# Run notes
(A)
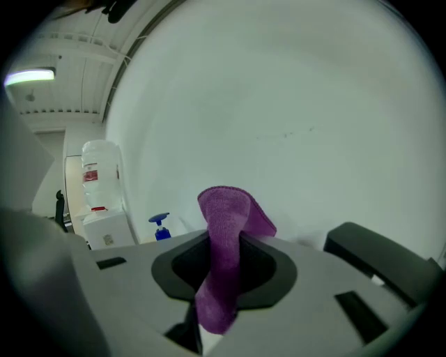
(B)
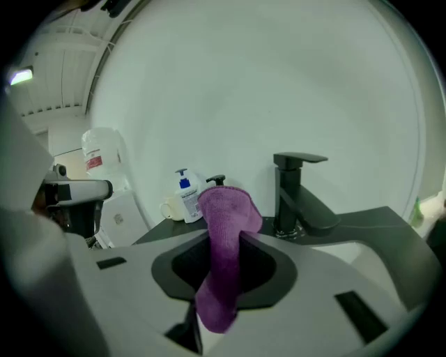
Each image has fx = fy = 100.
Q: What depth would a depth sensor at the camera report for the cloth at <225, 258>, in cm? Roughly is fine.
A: 8 cm
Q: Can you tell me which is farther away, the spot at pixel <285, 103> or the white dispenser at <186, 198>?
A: the white dispenser at <186, 198>
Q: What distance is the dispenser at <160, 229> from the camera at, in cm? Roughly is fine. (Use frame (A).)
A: 18 cm
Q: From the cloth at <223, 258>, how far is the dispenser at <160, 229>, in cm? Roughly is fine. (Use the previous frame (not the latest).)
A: 17 cm
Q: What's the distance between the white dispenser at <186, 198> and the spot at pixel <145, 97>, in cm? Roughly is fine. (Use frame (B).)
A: 48 cm
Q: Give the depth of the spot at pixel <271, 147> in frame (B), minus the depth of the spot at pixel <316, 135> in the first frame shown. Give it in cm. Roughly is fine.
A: 15 cm
